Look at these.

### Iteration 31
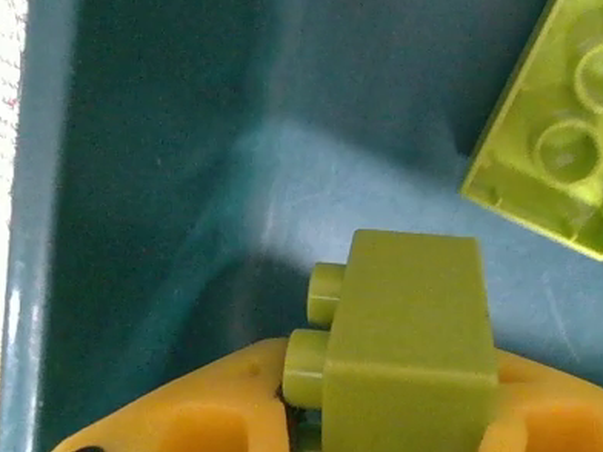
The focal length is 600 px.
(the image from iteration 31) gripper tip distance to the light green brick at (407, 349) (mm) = 28

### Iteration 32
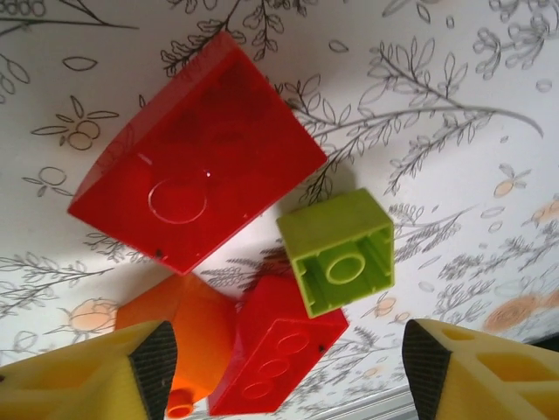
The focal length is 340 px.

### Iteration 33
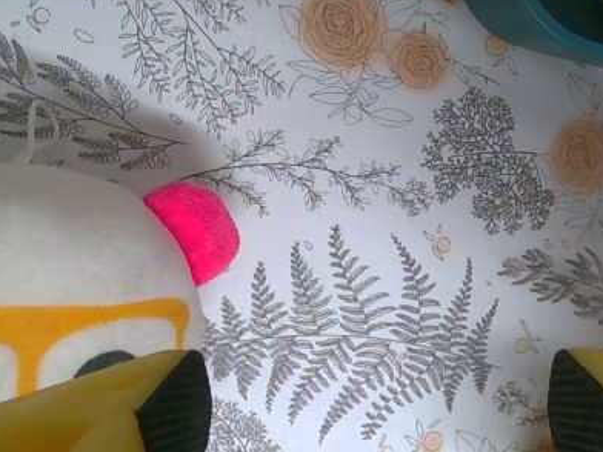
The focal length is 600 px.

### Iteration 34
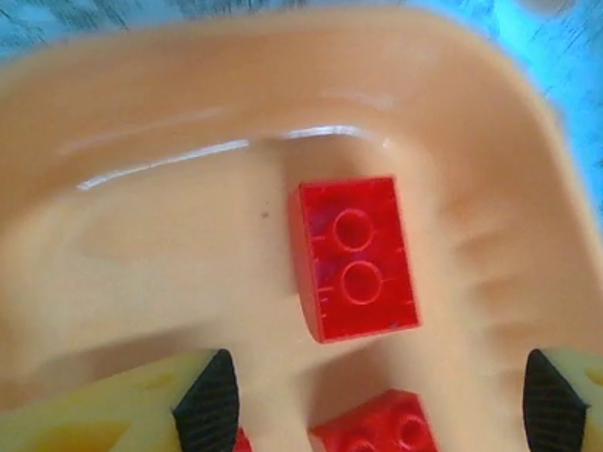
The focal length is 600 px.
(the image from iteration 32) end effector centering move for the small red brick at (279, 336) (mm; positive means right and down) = [-3, 19]
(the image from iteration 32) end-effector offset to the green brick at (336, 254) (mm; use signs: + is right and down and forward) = [15, -15, 18]
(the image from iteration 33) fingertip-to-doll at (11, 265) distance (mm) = 121
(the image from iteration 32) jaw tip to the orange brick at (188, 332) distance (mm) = 36
